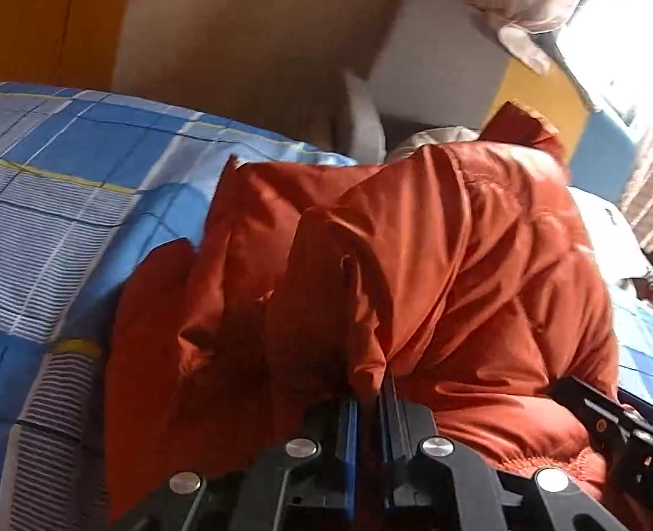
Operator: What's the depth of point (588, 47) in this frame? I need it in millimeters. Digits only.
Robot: 1038
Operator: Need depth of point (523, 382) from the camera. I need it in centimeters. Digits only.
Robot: 11.9
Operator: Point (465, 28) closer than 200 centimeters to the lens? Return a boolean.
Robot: true
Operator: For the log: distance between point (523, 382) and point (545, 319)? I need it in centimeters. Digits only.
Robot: 2.7
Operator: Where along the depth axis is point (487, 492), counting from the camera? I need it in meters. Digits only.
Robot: 0.055
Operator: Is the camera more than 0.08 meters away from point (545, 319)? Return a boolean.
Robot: true
